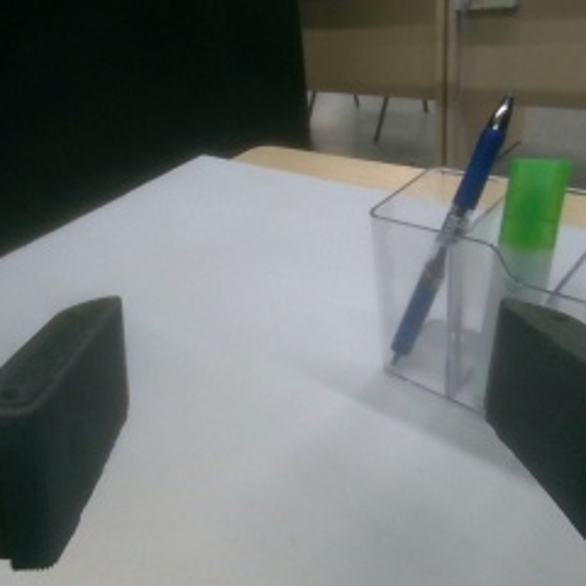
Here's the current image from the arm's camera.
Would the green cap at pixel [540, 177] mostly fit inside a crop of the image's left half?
No.

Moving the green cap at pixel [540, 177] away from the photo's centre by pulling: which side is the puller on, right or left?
Right.

